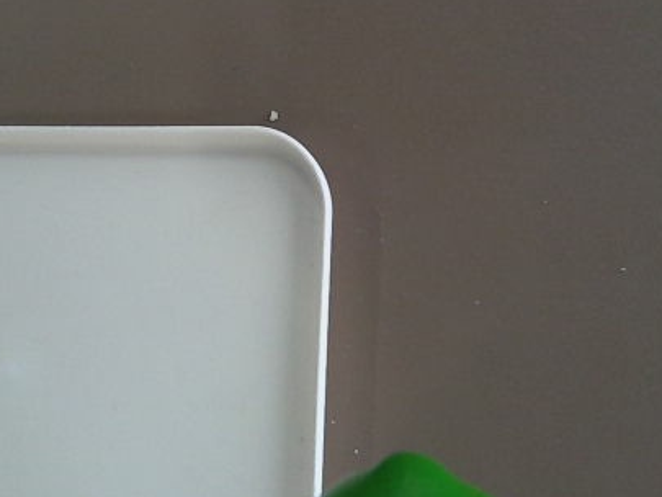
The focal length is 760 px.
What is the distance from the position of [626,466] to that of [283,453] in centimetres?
13.2

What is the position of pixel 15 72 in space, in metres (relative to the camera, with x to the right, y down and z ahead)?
(-0.150, -0.083, 0.356)

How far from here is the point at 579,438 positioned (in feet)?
0.920

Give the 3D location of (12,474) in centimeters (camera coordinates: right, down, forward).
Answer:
(-14.6, 10.3, 35.6)

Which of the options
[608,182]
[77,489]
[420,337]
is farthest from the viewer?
[77,489]

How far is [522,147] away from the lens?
0.284m

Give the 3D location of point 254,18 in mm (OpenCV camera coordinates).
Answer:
(-33, -98, 317)

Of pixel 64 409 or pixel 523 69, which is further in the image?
pixel 64 409

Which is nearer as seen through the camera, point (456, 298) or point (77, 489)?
point (456, 298)

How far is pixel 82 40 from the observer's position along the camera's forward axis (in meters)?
0.344

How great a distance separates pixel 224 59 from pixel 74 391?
16.3 cm

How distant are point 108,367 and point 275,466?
0.287ft

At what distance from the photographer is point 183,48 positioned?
0.328 m

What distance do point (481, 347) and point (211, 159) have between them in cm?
13.6

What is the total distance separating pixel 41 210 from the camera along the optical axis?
351 millimetres

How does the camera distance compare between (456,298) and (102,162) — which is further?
(102,162)

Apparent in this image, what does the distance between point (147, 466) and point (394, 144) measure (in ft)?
0.572

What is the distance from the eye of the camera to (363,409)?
305mm

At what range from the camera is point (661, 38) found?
26.8cm

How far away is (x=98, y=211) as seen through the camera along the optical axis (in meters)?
0.341

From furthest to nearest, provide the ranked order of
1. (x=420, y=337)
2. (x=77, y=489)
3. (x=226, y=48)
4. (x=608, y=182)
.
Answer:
1. (x=77, y=489)
2. (x=226, y=48)
3. (x=420, y=337)
4. (x=608, y=182)

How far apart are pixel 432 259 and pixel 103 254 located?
14.8cm

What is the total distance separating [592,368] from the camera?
10.97 inches
